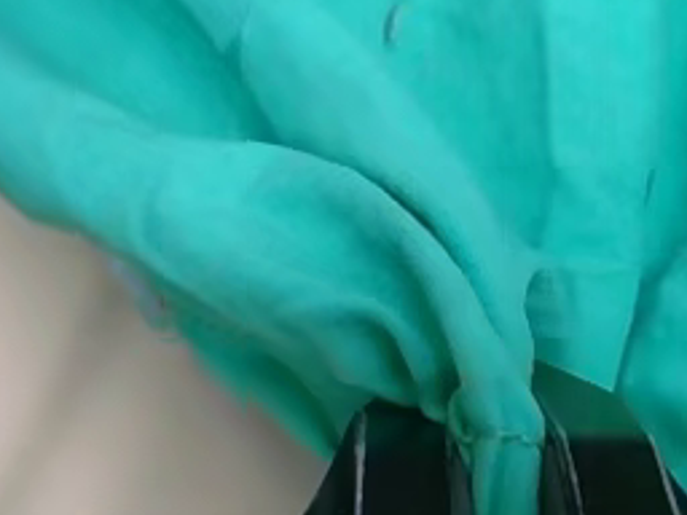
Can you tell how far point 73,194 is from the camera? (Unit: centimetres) 10 cm
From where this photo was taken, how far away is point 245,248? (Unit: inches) 4 in
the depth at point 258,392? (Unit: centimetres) 11 cm
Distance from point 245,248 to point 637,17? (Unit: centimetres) 6 cm
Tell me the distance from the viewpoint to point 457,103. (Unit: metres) 0.12 m
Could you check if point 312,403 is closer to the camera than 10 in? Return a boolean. True
